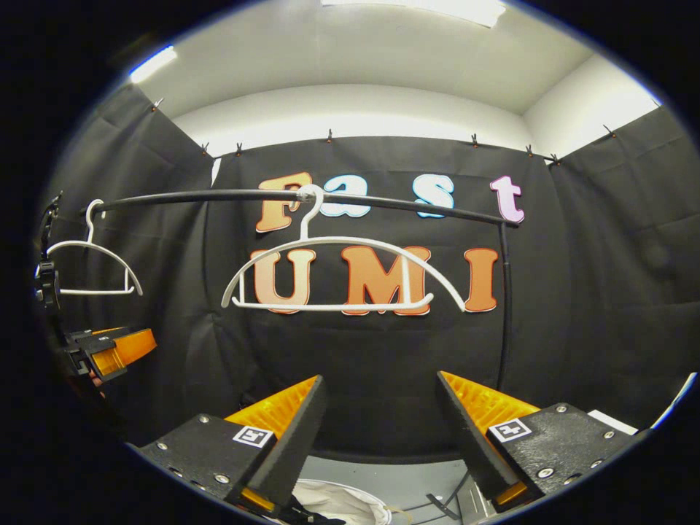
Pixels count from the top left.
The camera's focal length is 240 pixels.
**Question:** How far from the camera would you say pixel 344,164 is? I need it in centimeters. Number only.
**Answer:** 111.4

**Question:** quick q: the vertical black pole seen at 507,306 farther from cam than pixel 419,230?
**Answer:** no

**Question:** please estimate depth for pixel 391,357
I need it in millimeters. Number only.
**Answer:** 856

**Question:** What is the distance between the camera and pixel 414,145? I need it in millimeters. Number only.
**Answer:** 1091

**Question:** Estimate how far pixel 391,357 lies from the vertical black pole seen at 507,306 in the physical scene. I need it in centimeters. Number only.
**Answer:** 59.2

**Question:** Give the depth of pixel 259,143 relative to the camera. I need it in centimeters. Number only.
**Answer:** 140.9

